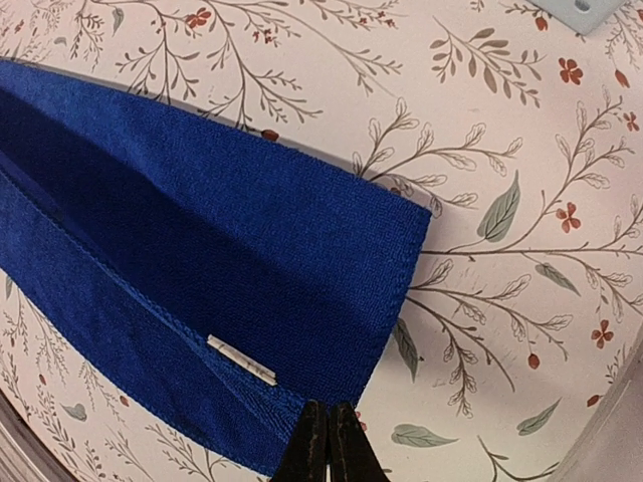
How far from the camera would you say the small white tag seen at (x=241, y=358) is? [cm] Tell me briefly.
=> 13.7 cm.
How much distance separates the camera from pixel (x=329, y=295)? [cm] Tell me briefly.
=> Maybe 14.3 cm.
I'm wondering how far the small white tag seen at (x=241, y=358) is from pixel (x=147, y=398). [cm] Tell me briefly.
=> 7.4 cm
